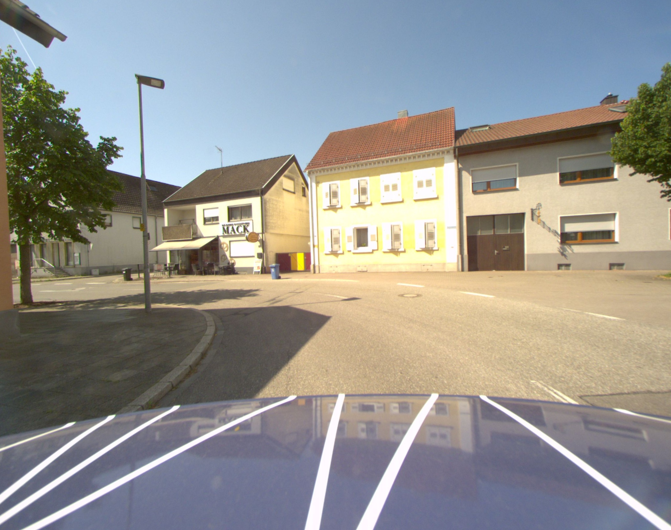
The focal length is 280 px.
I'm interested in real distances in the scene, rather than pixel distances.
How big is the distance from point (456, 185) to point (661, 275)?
30.1ft

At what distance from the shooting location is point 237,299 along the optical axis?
11088mm

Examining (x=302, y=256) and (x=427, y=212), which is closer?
(x=427, y=212)

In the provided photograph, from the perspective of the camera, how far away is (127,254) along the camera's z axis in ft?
104

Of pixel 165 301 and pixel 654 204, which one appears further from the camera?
pixel 654 204

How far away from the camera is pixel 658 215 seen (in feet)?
40.2

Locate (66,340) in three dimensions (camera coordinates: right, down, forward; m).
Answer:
(-5.24, 1.47, 5.56)

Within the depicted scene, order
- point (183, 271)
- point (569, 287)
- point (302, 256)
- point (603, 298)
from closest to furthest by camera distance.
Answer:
point (603, 298)
point (569, 287)
point (302, 256)
point (183, 271)

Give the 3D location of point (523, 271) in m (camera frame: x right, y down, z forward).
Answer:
(10.38, 0.32, 14.92)

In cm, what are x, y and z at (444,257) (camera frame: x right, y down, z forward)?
(644, -45, 1615)

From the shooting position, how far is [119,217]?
3099 cm

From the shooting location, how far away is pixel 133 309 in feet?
30.8

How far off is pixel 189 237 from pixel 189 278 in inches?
170

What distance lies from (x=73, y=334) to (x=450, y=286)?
11.3 metres

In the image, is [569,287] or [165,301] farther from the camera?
[165,301]

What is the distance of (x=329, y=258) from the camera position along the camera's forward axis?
19122mm

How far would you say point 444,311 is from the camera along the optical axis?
7.03 metres

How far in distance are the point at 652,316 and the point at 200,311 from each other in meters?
11.4

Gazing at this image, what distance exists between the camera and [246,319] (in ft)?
24.7

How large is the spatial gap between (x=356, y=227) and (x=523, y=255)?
9.70 metres

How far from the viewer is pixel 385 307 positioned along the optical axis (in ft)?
26.0

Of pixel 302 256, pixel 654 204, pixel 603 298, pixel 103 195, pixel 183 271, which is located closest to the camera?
pixel 603 298

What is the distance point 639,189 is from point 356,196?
1401cm
